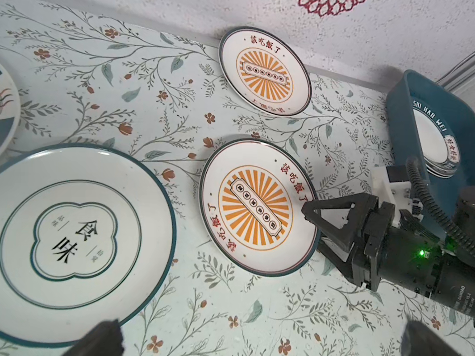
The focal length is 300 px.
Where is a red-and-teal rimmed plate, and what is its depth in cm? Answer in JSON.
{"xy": [257, 189], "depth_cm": 41.3}
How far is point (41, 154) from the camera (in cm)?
29.9
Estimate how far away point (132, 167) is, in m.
0.336
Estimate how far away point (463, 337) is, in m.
0.483
